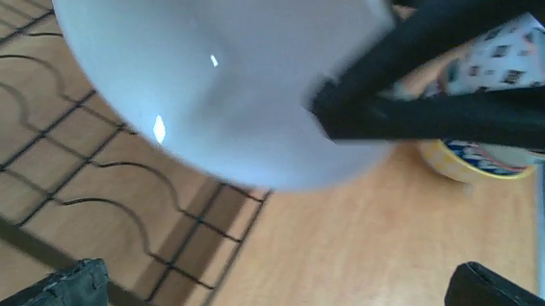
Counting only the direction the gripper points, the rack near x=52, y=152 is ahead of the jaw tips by 7.0 inches.
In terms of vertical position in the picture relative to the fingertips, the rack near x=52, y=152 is further up.
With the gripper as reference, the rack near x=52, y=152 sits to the left.
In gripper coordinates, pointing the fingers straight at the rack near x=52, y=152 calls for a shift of 6.7 inches left and 2.1 inches down.
